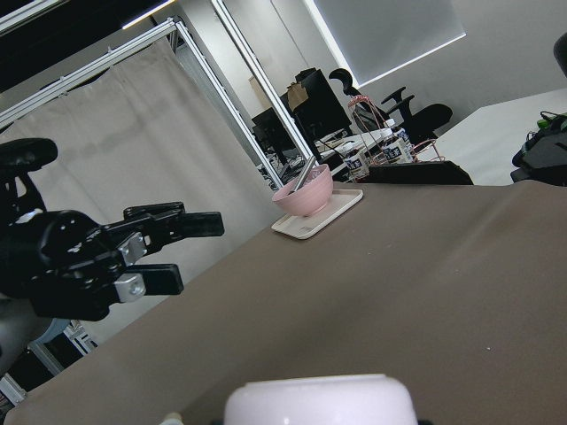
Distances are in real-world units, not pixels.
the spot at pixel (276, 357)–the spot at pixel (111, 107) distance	154.4 cm
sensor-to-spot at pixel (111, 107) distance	180.1 cm
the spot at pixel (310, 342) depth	62.1 cm
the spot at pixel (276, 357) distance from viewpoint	63.7 cm
